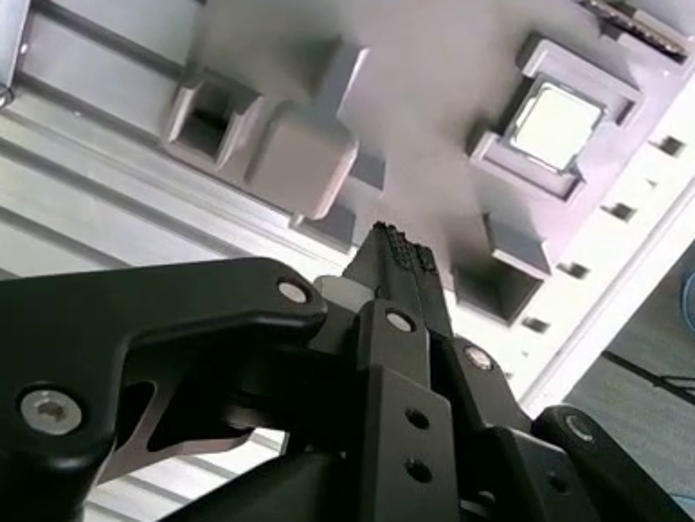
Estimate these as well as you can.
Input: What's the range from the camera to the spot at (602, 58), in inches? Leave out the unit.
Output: 13.3
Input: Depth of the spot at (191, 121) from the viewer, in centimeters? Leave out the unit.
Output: 34.6
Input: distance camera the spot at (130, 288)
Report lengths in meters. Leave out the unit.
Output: 0.097
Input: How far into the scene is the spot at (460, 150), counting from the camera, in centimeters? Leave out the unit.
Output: 36.4
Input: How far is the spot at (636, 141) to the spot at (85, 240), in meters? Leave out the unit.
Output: 0.300
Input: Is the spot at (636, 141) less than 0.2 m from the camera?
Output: no
